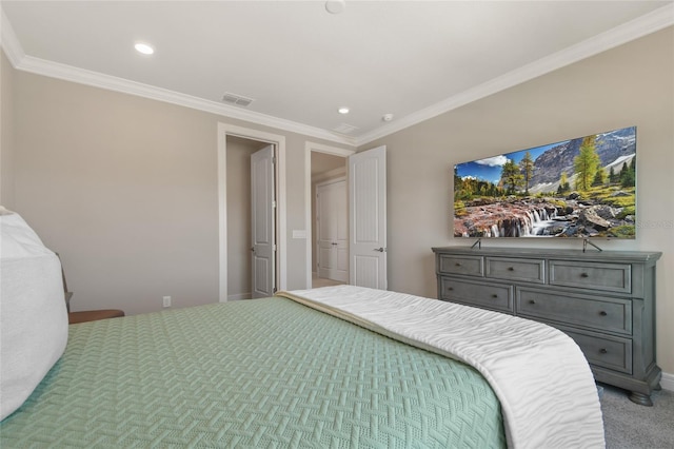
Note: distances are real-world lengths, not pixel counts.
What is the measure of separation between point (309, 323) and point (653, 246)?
250 centimetres

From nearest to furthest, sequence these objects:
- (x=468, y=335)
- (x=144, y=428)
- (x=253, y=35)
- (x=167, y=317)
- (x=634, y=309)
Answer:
(x=144, y=428)
(x=468, y=335)
(x=167, y=317)
(x=634, y=309)
(x=253, y=35)

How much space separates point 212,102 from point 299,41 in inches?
61.0

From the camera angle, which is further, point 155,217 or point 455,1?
point 155,217

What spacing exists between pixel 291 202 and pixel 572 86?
10.4 ft

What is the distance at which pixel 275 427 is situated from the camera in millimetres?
623

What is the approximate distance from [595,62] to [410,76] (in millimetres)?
1455

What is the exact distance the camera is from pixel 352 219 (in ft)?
14.8

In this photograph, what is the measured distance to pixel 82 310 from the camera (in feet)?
9.05

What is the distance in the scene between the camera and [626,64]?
226 centimetres

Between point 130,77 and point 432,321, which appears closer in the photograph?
point 432,321

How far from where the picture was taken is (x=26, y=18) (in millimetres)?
2094

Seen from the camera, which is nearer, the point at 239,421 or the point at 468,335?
the point at 239,421

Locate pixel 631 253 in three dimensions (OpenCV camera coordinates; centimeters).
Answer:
(197, 19, 201)

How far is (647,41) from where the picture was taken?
2.16m

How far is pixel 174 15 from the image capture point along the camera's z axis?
207 centimetres

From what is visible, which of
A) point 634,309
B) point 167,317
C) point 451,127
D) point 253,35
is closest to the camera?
point 167,317

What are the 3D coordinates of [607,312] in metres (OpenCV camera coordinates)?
(1.80, 0.59, 2.00)

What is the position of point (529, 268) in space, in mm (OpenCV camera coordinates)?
(1513, 344, 2357)

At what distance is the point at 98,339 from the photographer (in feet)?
3.78

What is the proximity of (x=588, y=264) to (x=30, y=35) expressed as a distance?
441 cm

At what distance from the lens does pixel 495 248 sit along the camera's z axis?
287cm

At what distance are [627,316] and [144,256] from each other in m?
3.98
